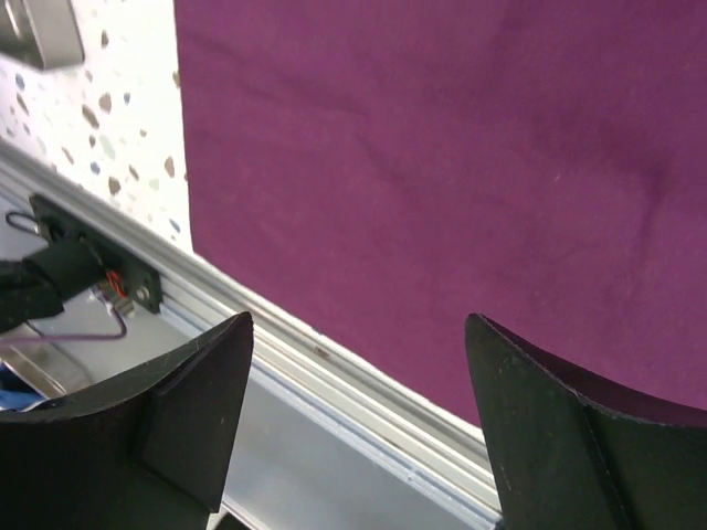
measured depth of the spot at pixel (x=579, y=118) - 189 mm
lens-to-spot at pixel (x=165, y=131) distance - 336 mm
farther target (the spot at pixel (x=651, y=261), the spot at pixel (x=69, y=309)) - the spot at pixel (x=69, y=309)
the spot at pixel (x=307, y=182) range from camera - 286 mm
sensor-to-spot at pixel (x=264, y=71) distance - 256 mm
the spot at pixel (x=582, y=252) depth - 220 mm
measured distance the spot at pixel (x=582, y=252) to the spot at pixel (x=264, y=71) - 205 mm
